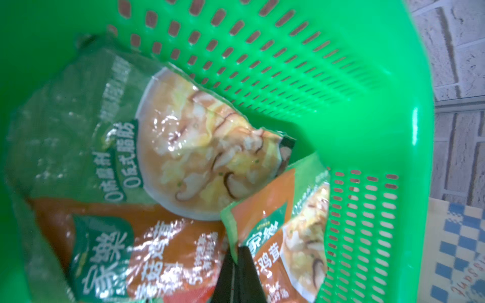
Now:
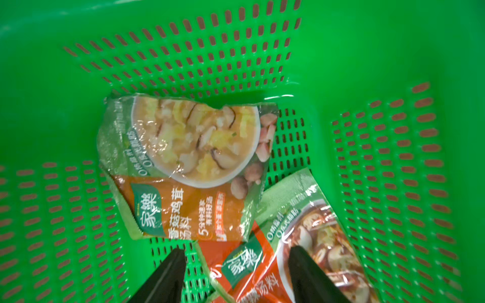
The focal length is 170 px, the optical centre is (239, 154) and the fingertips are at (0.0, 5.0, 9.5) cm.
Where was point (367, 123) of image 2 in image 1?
[344, 182]
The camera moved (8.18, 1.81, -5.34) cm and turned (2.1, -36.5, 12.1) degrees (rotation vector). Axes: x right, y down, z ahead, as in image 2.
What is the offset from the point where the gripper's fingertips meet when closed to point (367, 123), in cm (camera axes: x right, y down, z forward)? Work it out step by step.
In image 1: (344, 182)
Lens distortion: small
With the camera's turn undone = (344, 182) rotated by (-2.1, 36.5, -12.1) degrees = (682, 155)
Shift in x = 682 - 367 = 315 px
Pixels from centre = 682 - 239 = 443 px
Depth = (focal length * move right - pixels from centre * move ahead) / shift = (170 * 8.18 - 443 * (-5.34)) / 315 = (1390.6 - (-2365.62)) / 315 = 3756.22 / 315 = 11.9 cm
Right of the camera: about 9.0 cm
Down from the camera: about -2.0 cm
Offset = (right, down, depth) - fingertips = (9.0, -2.0, 11.9) - (0.0, 5.0, 9.5) = (9.0, -7.0, 2.4) cm
Between the fingers? no
